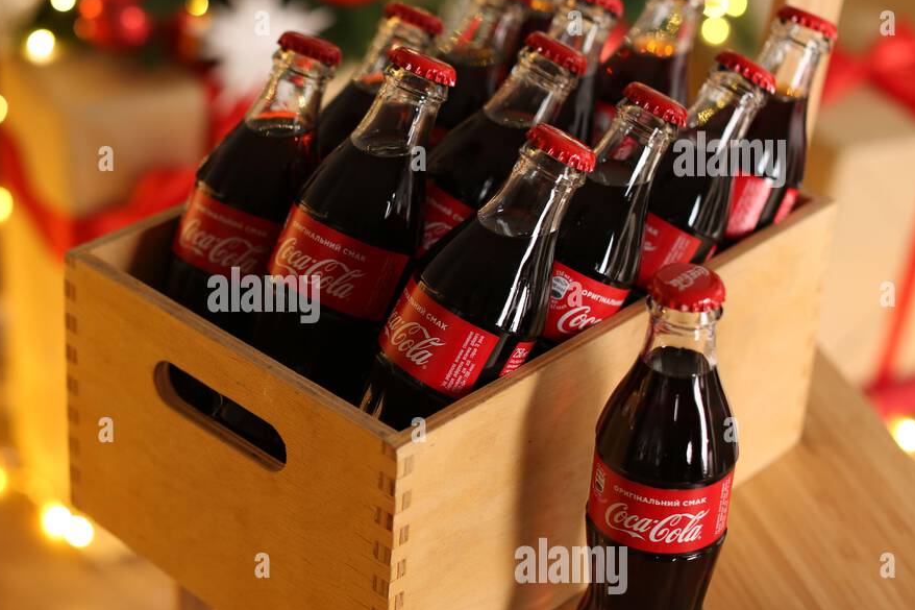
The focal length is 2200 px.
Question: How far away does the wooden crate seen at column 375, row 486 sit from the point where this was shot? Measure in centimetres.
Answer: 99 centimetres

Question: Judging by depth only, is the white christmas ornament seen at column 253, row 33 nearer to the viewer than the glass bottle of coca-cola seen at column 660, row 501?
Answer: no

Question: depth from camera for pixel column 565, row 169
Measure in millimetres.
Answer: 1020 millimetres

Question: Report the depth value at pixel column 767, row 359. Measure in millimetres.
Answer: 1128 millimetres

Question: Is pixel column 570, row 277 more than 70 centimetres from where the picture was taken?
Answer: yes

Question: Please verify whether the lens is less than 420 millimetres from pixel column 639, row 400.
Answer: no

